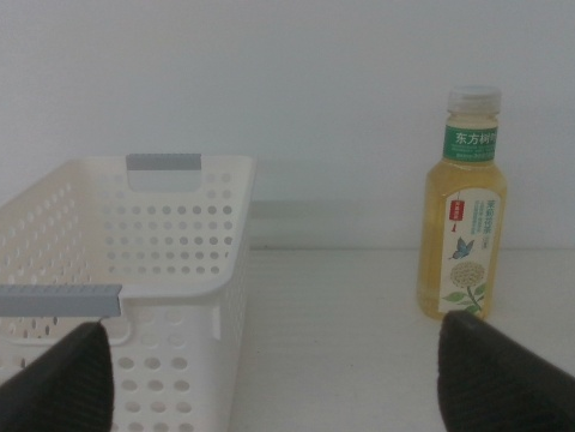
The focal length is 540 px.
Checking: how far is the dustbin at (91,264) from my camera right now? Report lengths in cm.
Close to 53.7 cm.
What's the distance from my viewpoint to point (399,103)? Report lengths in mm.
That's 595 mm.
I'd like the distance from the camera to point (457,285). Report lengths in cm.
48.9 cm from the camera.
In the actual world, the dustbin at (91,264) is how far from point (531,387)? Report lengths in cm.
About 50.9 cm, straight-line.
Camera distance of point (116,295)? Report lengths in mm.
Its depth is about 265 mm.
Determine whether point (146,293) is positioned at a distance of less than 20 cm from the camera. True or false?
False
